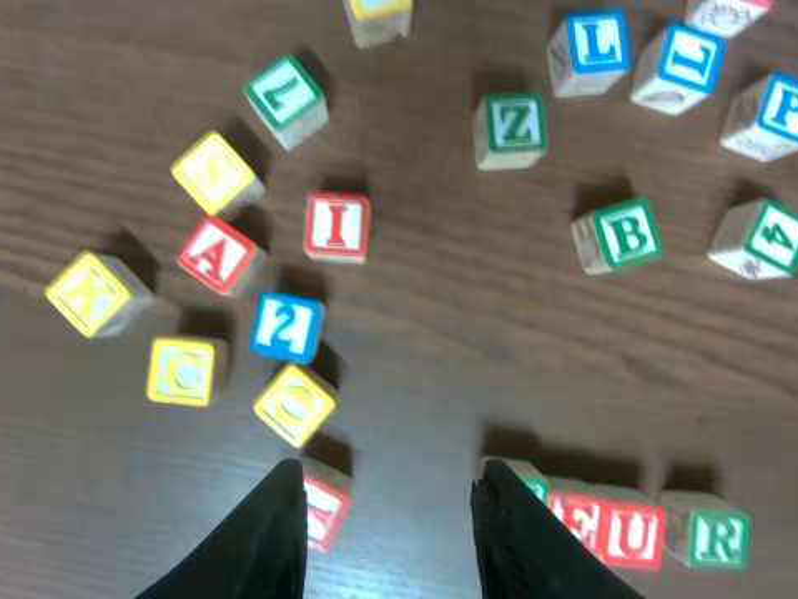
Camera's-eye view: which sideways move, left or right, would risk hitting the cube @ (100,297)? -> left
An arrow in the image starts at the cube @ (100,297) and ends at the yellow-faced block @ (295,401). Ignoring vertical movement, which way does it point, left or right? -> right
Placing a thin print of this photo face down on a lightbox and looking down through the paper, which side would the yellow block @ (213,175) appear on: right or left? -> right
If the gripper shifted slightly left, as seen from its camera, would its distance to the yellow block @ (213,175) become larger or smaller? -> smaller
